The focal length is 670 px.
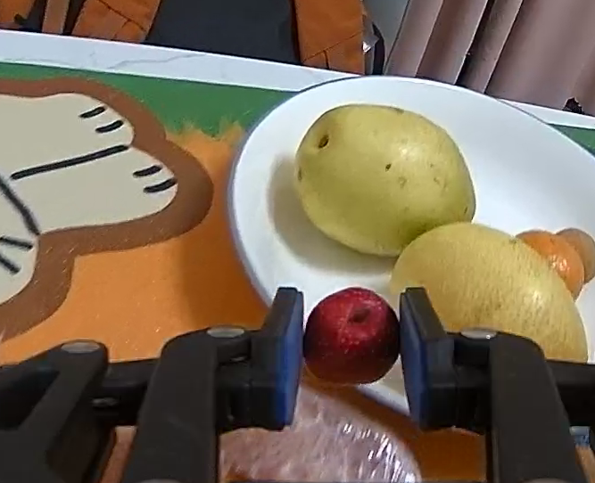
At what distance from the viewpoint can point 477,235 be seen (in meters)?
0.23

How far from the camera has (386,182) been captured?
0.25 meters

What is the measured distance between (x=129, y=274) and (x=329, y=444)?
0.357 ft

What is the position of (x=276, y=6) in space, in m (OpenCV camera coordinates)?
(-0.020, -0.208, 0.565)

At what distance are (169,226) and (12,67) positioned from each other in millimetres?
146

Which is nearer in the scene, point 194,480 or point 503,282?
point 194,480

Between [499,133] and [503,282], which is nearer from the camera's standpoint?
[503,282]

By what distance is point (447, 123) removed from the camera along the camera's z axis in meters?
0.34

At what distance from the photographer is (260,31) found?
0.56 metres

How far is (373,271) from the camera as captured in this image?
283mm

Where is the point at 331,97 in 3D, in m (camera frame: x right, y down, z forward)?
(0.016, -0.069, 0.313)

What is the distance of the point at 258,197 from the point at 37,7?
404 millimetres

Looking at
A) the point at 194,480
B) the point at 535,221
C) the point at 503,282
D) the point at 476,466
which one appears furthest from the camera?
the point at 535,221

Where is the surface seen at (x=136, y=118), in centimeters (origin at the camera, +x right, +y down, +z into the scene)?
(-8.5, -6.2, 33.4)

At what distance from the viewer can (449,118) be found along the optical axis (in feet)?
1.10

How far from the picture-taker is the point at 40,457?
71 millimetres

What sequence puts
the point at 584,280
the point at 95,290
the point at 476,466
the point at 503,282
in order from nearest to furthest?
the point at 503,282, the point at 476,466, the point at 95,290, the point at 584,280

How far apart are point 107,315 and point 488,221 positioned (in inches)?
7.35

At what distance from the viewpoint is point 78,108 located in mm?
329

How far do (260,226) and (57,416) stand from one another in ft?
0.58

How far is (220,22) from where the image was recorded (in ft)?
1.81

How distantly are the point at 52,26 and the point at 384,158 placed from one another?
40.5 cm
